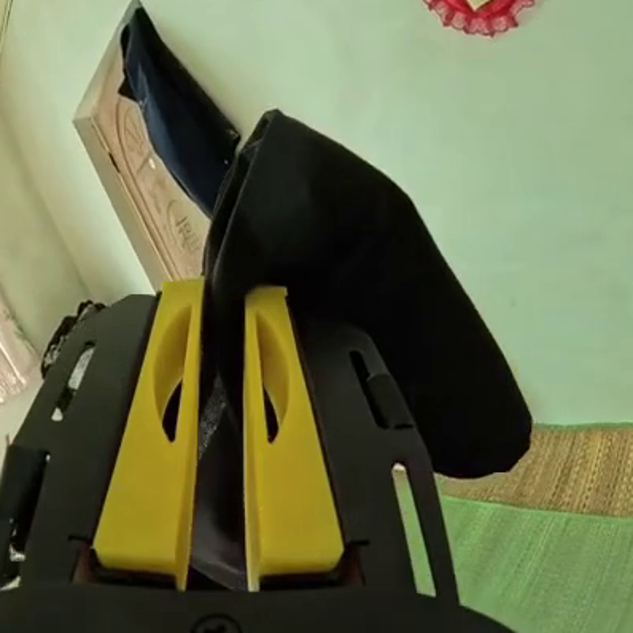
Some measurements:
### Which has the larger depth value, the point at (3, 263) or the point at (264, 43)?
point at (3, 263)

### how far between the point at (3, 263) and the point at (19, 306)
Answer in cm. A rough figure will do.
32

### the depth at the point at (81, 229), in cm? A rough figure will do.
238

